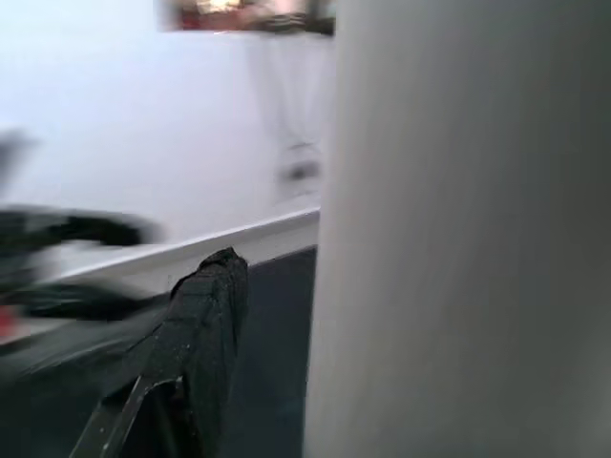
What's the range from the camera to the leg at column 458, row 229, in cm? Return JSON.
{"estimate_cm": 3.8}
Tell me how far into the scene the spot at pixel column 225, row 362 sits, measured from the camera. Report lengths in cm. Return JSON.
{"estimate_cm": 7.7}
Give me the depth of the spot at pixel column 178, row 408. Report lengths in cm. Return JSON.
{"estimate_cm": 6.1}
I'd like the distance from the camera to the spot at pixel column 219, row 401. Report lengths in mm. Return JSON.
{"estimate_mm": 73}
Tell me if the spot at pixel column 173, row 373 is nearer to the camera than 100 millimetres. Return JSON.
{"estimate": true}
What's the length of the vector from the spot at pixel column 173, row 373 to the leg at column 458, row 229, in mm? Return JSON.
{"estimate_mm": 50}
